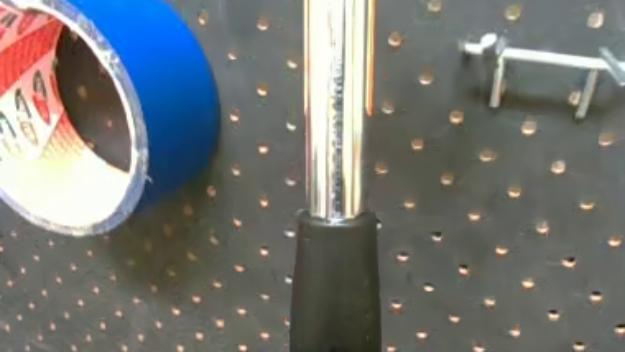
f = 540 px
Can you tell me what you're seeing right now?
I see a dark pegboard with a roll of blue tape, a shiny tool shaft with a black grip, and a metal peg hook.

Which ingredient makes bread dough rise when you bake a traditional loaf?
Yeast

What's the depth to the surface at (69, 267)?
30.3 centimeters, roughly.

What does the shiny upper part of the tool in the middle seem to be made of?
Polished metal

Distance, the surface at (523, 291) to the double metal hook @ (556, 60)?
Roughly 9.4 centimeters in a straight line.

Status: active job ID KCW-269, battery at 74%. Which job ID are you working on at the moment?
KCW-269

